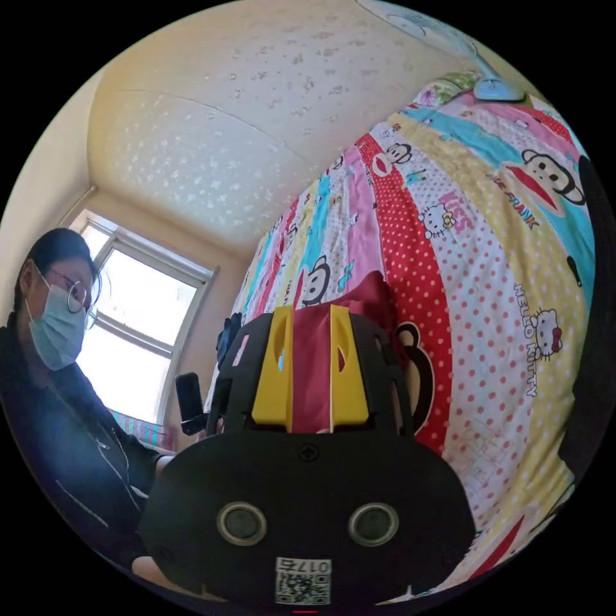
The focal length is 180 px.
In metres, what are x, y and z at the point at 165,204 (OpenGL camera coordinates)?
(-1.363, 1.054, -1.201)

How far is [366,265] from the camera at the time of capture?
14.39 inches

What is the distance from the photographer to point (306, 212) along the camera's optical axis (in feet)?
2.78

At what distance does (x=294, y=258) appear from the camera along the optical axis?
716mm

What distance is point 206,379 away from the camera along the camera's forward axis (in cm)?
140.2

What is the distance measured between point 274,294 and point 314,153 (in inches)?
36.17

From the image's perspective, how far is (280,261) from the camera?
876 mm

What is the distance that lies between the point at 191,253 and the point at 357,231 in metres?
1.74

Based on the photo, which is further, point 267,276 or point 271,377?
point 267,276

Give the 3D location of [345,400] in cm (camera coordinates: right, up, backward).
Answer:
(1.5, -3.4, -6.5)

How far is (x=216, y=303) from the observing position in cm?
161.9

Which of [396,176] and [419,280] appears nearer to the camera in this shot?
[419,280]

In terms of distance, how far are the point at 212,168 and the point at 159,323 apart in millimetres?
1463

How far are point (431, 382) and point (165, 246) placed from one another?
210.4 cm

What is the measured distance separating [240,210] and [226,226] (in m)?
0.25

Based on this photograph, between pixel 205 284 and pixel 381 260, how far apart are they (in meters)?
1.83

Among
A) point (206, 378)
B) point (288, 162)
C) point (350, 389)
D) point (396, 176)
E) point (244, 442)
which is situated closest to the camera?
point (244, 442)

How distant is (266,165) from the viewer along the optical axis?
93.1 cm

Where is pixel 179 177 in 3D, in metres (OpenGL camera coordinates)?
(-1.046, 1.114, -0.974)

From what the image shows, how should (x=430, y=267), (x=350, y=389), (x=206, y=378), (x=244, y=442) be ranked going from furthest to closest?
(x=206, y=378) > (x=430, y=267) > (x=350, y=389) > (x=244, y=442)

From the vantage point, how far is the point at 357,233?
0.44 metres

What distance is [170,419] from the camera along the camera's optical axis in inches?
43.89

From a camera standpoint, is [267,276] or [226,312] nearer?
[267,276]
